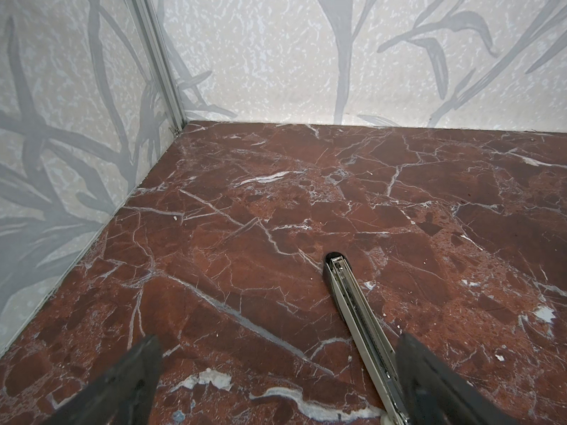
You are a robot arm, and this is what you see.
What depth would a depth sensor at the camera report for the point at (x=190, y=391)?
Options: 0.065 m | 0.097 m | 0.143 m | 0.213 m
0.213 m
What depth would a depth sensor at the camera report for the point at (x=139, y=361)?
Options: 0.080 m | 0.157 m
0.080 m
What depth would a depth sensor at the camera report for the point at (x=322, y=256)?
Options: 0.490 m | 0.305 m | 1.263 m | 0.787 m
0.305 m
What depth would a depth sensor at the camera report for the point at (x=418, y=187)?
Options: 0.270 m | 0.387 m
0.387 m
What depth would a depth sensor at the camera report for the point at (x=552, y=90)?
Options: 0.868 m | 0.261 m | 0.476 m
0.476 m
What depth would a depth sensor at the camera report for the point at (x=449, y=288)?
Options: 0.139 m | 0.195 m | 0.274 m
0.274 m
